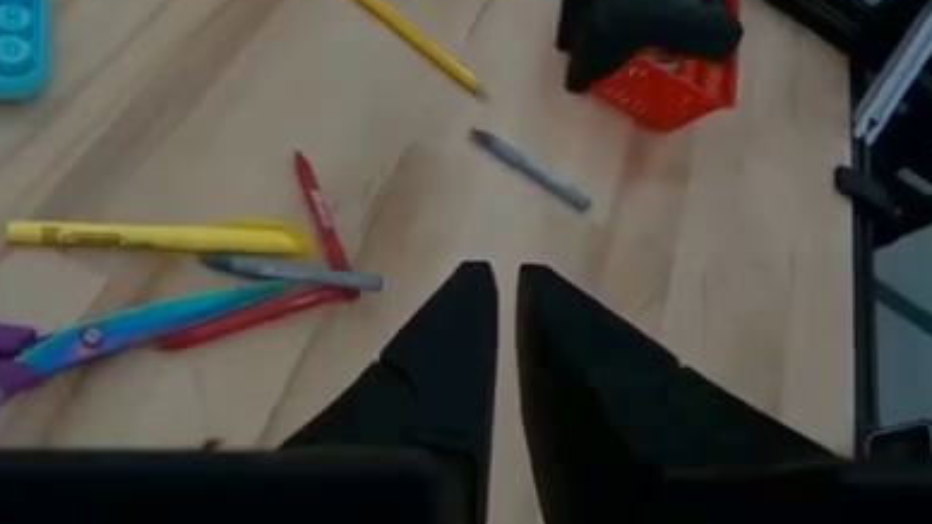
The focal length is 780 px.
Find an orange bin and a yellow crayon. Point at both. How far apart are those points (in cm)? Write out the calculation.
Orange bin: at (664, 90), depth ≈ 52.9 cm
Yellow crayon: at (279, 239), depth ≈ 38.5 cm
Difference in the image plane ≈ 24.8 cm
Depth difference = 52.9 − 38.5 = 14.4 cm
Straight-line distance = √(difference in the image plane² + depth difference²) = √(24.8² + 14.4²) = 28.7 cm
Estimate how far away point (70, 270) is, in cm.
34.6
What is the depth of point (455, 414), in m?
0.07
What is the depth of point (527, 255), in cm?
45.7
